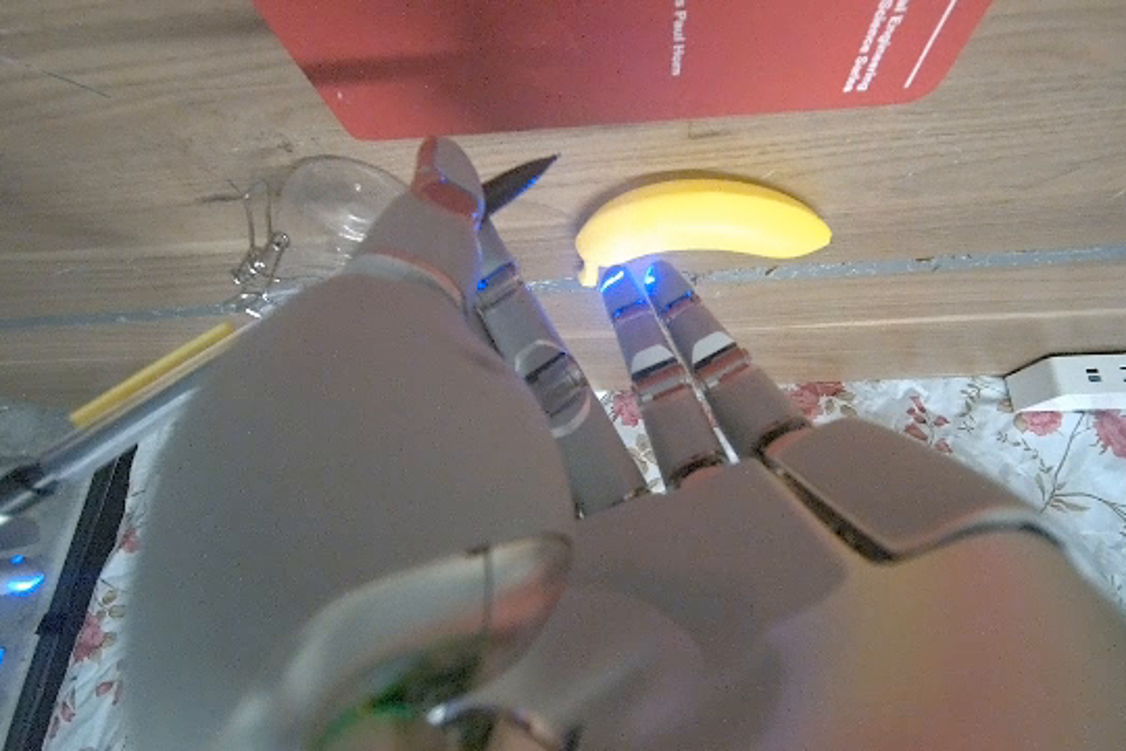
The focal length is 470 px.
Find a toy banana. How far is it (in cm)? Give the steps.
Position in the image: (701, 222)
Opposite edges: (577, 233), (807, 205)
Size in the image = sqrt((807 - 577)**2 + (233 - 205)**2) = 232 px
True size ~ 13.7 cm
Distance from the camera = focal length * true size / size in the image = 470 * 13.7 / 232 = 27.8 cm
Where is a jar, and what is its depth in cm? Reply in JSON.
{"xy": [343, 205], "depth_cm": 26.9}
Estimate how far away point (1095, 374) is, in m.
0.51
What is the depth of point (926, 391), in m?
0.58
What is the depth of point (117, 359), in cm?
50.2
